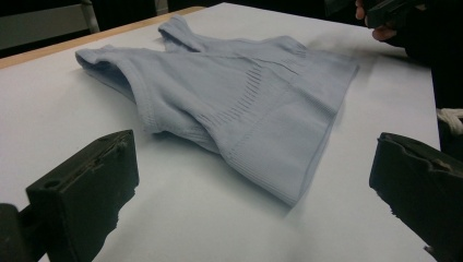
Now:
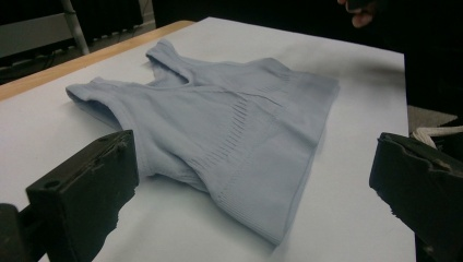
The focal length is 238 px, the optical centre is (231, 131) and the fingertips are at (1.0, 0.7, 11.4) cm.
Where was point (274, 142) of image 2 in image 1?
[290, 108]
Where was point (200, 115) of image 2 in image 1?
[212, 77]
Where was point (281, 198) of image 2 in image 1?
[297, 161]
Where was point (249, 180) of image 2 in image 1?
[263, 140]
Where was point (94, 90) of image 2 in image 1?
[103, 52]
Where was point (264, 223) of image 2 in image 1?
[278, 182]
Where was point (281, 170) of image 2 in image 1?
[297, 135]
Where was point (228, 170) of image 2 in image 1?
[240, 129]
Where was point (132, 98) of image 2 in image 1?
[142, 58]
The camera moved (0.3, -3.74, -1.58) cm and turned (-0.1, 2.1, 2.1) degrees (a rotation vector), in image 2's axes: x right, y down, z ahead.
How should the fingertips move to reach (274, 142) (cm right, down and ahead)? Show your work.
In image 1: (290, 108)
Lens distortion: small
Corrected for the turn = (290, 108) rotated by (0.1, -2.1, -2.1) degrees = (280, 106)
Disparity in y = 106 - 142 = -36 px
Pixels from centre = 106 - 131 = -25 px
Depth = (focal length · move down - pixels from centre · move ahead) / disparity = (238 · (-3.74) - (-25) · (-1.58)) / (-36) = (-890.12 - 39.5) / (-36) = -929.62 / (-36) = 25.8 cm
Right of the camera = (x - centre x) · depth / focal length = (274 - 231) · 25.8 / 238 = 4.7 cm
Down from the camera = (y - centre y) · depth / focal length = (142 - 131) · 25.8 / 238 = 1.2 cm
Offset = (right, down, depth) - fingertips = (4.7, 1.2, 25.8) - (1.0, 0.7, 11.4) = (3.7, 0.5, 14.4) cm
Between the fingers? no
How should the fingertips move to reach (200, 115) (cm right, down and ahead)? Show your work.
In image 1: (212, 77)
Lens distortion: small
Corrected for the turn = (212, 77) rotated by (0.1, -2.1, -2.1) degrees = (201, 77)
Disparity in y = 77 - 115 = -38 px
Pixels from centre = 77 - 131 = -54 px
Depth = (focal length · move down - pixels from centre · move ahead) / disparity = (238 · (-3.74) - (-54) · (-1.58)) / (-38) = (-890.12 - 85.32) / (-38) = -975.44 / (-38) = 25.7 cm
Right of the camera = (x - centre x) · depth / focal length = (200 - 231) · 25.7 / 238 = -3.3 cm
Down from the camera = (y - centre y) · depth / focal length = (115 - 131) · 25.7 / 238 = -1.7 cm
Offset = (right, down, depth) - fingertips = (-3.3, -1.7, 25.7) - (1.0, 0.7, 11.4) = (-4.3, -2.4, 14.3) cm
Between the fingers? no
